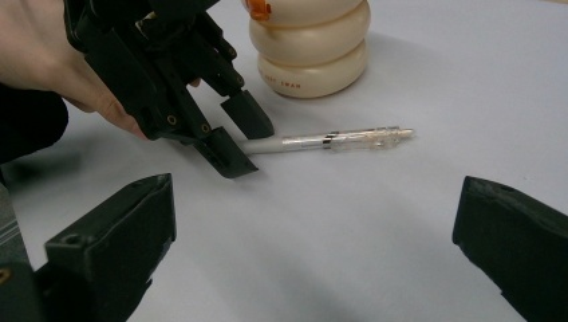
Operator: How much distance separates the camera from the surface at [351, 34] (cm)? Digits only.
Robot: 22.0
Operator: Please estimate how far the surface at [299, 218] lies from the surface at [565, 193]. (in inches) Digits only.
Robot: 6.0
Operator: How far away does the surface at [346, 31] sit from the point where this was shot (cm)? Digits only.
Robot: 21.6
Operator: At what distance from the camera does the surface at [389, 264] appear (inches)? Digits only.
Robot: 6.1
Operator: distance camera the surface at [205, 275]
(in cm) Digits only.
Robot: 17.1
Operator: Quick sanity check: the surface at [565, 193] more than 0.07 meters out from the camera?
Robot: Yep
